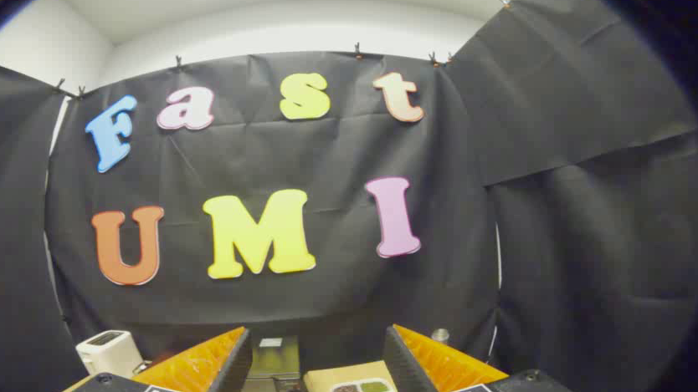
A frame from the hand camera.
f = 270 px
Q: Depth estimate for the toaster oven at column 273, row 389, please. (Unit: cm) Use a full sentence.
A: The toaster oven at column 273, row 389 has a depth from the camera of 33.0 centimetres.
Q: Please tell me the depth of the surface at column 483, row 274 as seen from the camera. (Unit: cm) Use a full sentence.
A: The distance between the lens and the surface at column 483, row 274 is 88.3 centimetres.
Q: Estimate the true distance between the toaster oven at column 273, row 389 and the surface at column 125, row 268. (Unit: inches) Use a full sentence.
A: The vector from the toaster oven at column 273, row 389 to the surface at column 125, row 268 has a length of 28.5 inches.
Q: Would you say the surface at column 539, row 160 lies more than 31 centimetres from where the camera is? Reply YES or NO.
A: YES.
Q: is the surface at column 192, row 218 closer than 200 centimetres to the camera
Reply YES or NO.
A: YES.
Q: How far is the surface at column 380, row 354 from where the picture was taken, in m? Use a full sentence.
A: The estimated depth of the surface at column 380, row 354 from the camera is 0.771 metres.
